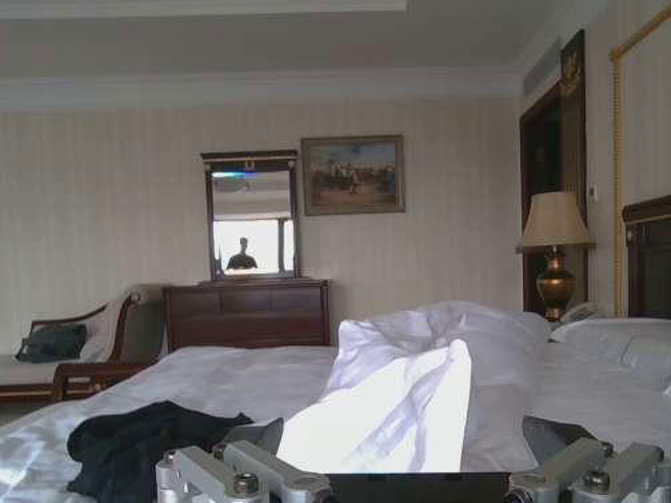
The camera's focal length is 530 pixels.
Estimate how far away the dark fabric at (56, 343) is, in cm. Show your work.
True span ~ 42.1 cm
Edge pixels: (22, 343), (84, 343)
Apparent span = 84 - 22 = 62 px
Distance from the camera = focal length * true span / apparent span = 530 * 42.1 / 62 = 359.9 cm
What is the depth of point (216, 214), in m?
4.08
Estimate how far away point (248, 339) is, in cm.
372.6
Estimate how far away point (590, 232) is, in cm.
300.9
